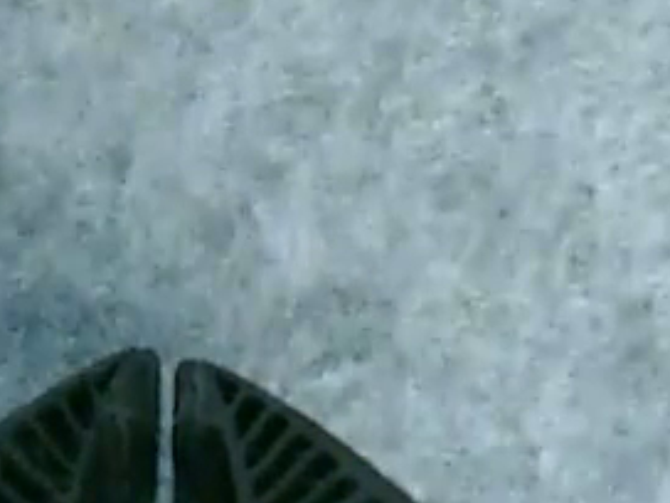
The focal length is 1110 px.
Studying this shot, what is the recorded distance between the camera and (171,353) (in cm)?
14.4

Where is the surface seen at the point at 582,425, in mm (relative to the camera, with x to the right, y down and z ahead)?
(30, 21, 143)

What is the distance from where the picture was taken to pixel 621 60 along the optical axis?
5.85 inches

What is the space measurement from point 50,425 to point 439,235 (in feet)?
0.189

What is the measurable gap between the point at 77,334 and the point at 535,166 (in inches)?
2.51

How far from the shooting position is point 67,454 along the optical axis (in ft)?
0.362

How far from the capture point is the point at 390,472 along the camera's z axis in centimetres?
14.2

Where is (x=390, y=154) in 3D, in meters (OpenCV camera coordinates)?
(0.007, -0.013, 0.147)

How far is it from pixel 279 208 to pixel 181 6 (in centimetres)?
3.2

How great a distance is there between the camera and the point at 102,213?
14.7 cm

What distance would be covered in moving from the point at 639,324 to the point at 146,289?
63mm

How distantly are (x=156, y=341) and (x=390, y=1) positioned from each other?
5.5cm

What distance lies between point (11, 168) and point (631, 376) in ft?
0.279

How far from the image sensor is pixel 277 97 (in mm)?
148

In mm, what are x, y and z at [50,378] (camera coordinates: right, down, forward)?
(-37, 17, 144)

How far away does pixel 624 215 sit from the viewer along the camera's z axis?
0.479ft

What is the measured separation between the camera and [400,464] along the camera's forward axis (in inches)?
5.61

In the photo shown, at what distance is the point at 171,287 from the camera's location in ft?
0.477
